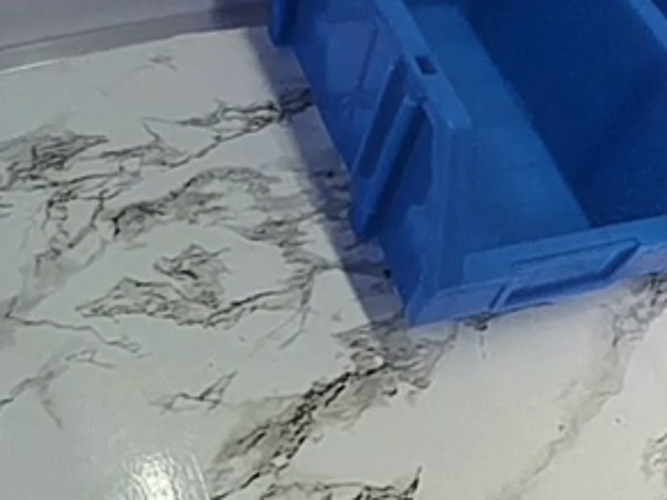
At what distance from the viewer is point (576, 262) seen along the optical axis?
13.11 inches

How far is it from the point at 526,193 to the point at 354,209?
4.18 inches

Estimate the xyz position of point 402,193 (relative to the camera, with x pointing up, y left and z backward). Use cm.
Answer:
(2.4, -2.9, -32.8)

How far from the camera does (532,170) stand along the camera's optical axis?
0.426 metres

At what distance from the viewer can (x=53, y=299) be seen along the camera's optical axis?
1.067 feet

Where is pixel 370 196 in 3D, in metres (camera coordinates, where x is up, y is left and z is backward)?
(0.024, -0.016, -0.344)

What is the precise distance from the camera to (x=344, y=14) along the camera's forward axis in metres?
0.348

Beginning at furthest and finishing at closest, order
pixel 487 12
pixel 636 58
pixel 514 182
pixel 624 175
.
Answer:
pixel 487 12 → pixel 514 182 → pixel 624 175 → pixel 636 58

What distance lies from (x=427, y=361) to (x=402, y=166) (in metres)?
0.093

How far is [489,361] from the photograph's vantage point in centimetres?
36.1

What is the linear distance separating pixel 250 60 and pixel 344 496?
249 millimetres

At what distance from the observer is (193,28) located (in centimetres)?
44.3

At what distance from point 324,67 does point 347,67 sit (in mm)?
39

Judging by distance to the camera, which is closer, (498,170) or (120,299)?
(120,299)

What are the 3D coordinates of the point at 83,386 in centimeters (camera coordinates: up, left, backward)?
(-5.7, 10.3, -30.7)

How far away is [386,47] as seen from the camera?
30.9 cm

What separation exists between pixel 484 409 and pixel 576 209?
13.6 centimetres

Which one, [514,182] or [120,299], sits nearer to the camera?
[120,299]

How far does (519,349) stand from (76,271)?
21.2 cm

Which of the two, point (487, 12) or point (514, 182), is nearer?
point (514, 182)

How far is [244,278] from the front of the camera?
354 millimetres

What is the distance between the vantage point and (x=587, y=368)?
1.218ft

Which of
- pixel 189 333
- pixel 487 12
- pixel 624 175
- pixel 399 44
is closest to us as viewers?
pixel 399 44
